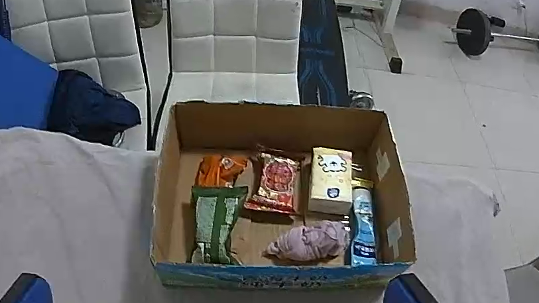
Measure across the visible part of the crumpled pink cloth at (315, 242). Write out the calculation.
Physical span ≈ 12.5 cm
Edge pixels: (263, 252), (350, 236)
Span in the image = √((350 − 263)² + (252 − 236)²) = 88 px
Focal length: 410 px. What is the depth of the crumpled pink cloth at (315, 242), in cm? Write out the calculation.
Depth = focal length × physical span ÷ span in the image = 410 × 12.5 ÷ 88 = 58.2 cm
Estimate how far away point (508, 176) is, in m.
1.494
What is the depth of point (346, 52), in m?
1.977
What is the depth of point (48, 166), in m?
0.657
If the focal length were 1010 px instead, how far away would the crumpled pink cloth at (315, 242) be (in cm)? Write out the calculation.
Depth = focal length × physical span ÷ span in the image = 1010 × 12.5 ÷ 88 = 143.5 cm
